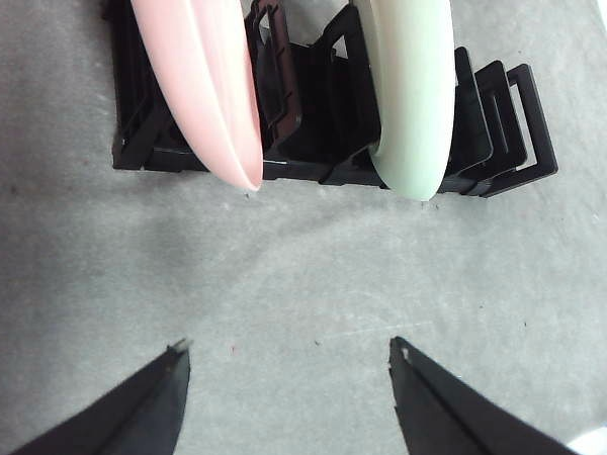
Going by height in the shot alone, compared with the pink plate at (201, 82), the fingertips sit lower.
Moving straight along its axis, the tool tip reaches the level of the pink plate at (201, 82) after 8 centimetres.
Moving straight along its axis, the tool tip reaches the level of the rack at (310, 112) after 27 centimetres.
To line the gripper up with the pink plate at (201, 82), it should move 4 centimetres to the left and 7 centimetres up.
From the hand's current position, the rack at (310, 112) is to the right.
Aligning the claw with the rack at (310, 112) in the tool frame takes 1 centimetre to the right and 4 centimetres up.
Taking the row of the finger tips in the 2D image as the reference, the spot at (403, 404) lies below it.
